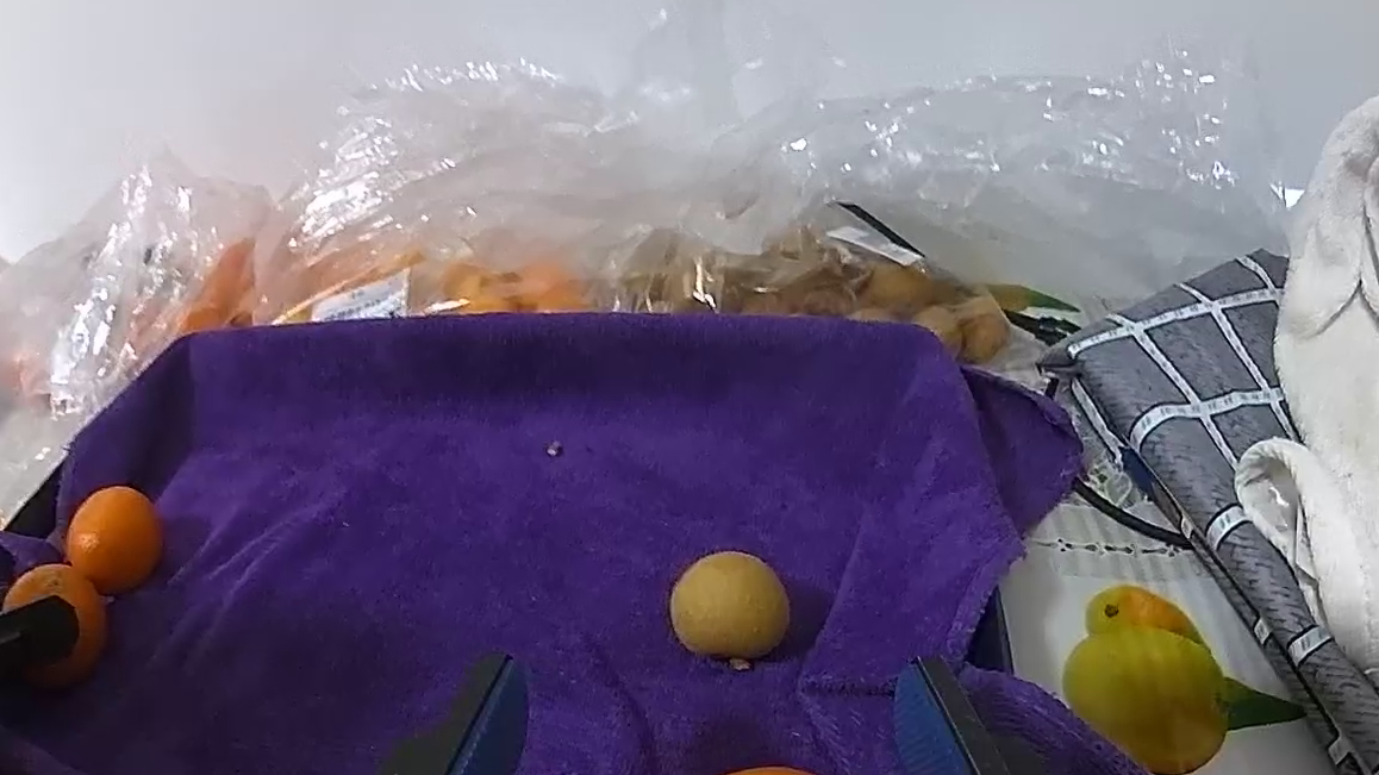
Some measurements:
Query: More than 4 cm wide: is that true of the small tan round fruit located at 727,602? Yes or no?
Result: no
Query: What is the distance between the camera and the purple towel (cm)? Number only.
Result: 22.8
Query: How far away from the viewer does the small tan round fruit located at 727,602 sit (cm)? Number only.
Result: 16.6
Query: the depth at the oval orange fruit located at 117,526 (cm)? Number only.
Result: 18.7
